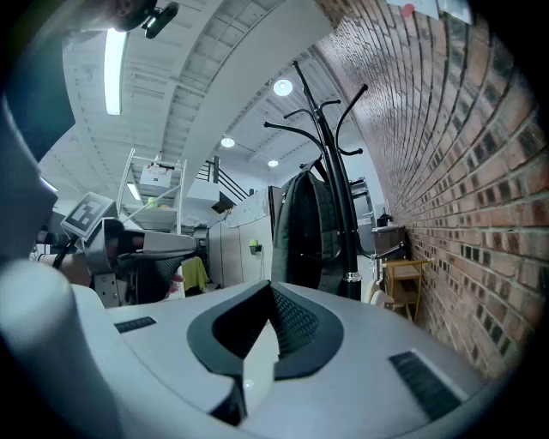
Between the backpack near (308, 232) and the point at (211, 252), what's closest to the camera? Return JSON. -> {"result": "backpack near (308, 232)"}
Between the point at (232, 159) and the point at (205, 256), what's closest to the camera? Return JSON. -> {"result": "point at (205, 256)"}
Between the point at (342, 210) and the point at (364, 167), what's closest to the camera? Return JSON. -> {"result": "point at (342, 210)"}
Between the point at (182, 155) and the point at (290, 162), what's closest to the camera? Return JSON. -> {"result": "point at (182, 155)"}
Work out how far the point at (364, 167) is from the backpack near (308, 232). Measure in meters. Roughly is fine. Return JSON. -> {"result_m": 5.1}
